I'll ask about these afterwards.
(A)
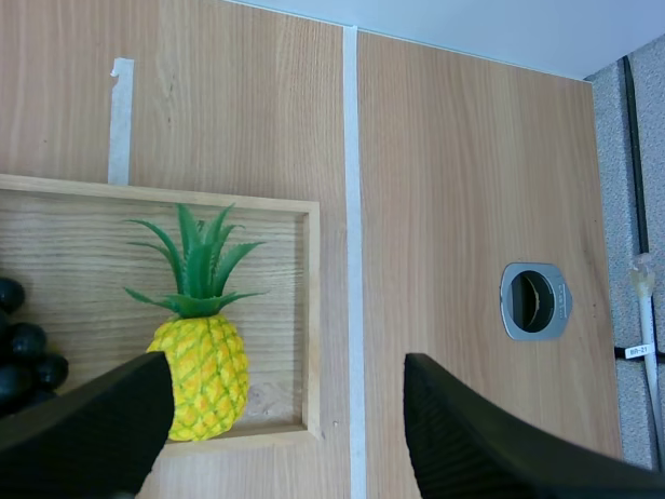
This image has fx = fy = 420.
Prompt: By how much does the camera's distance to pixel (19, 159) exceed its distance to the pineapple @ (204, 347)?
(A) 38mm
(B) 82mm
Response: (A) 38mm

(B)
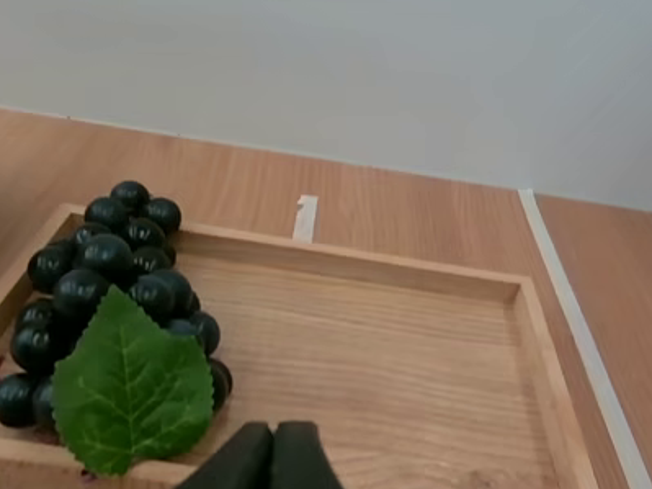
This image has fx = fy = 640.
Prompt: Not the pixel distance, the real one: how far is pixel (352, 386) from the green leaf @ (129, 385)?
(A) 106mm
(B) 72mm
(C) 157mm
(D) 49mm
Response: (A) 106mm

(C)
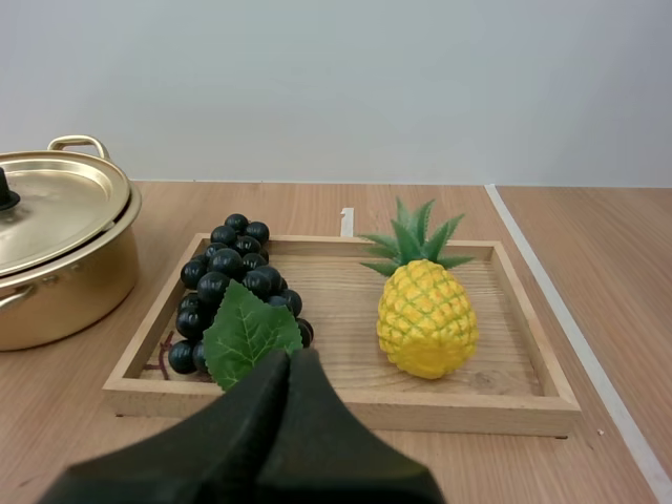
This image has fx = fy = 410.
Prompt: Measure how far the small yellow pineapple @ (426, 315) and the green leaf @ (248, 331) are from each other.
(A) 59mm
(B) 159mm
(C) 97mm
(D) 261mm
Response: (C) 97mm

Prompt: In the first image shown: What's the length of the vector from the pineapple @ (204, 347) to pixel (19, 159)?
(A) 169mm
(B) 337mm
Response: (A) 169mm

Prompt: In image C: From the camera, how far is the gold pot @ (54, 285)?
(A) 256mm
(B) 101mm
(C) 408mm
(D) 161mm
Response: (A) 256mm

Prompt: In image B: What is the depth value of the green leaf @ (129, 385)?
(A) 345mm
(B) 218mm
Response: (B) 218mm

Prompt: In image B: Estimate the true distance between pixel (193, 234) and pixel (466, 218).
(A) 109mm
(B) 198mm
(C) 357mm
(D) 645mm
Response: (B) 198mm

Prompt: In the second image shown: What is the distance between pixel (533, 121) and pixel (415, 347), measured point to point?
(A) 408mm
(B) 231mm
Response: (B) 231mm

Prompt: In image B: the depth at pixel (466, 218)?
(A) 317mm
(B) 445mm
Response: (B) 445mm

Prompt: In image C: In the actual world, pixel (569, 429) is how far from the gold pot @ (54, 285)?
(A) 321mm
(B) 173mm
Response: (A) 321mm

